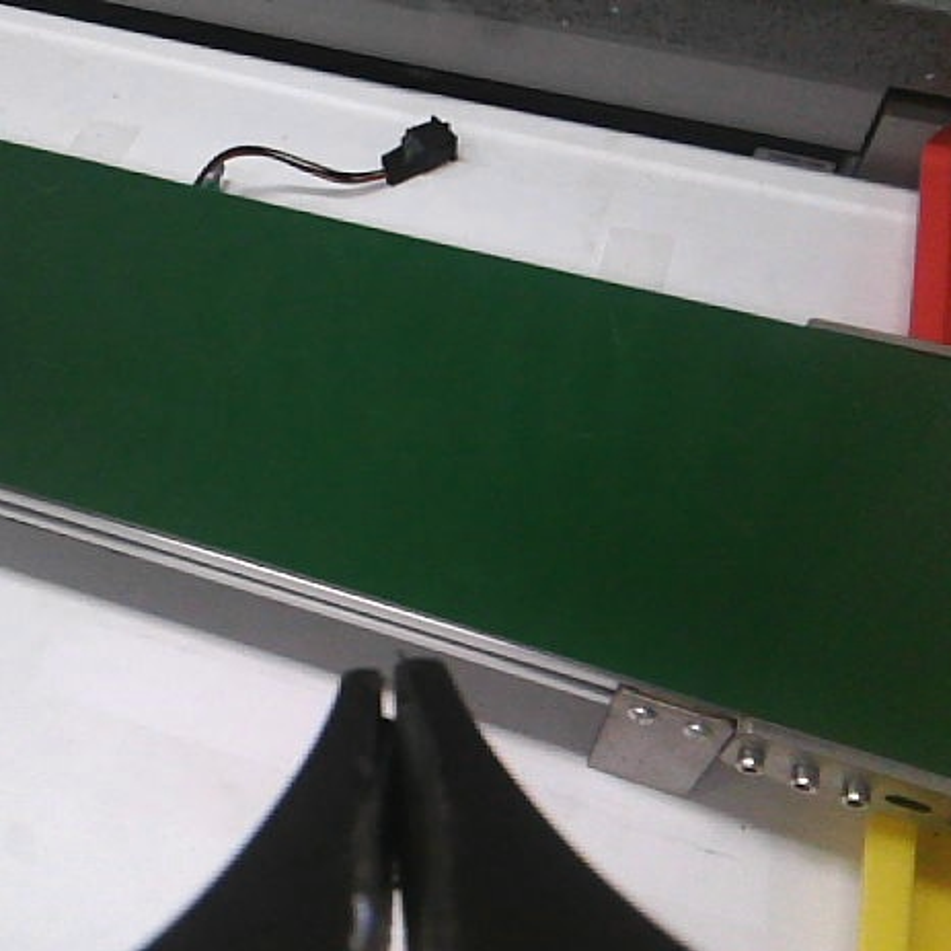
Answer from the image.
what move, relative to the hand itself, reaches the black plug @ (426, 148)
0.5 inches to the right, then 1.7 inches up, then 16.9 inches forward
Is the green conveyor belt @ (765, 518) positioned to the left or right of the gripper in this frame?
right
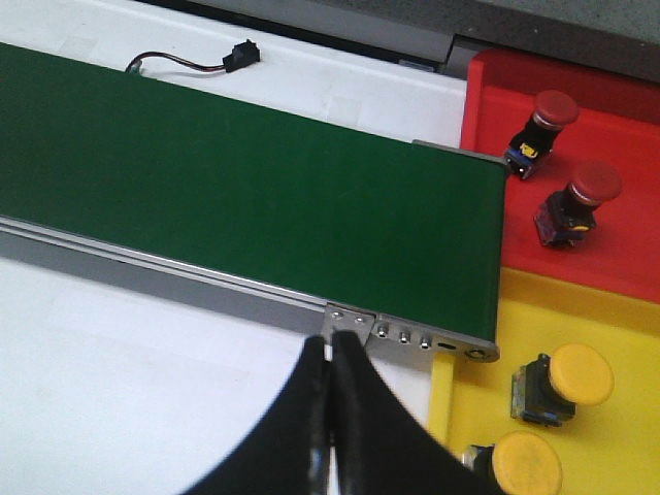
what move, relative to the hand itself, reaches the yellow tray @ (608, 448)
7.7 inches to the right, then 7.7 inches down, then 7.4 inches forward
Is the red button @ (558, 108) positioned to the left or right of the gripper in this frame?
right
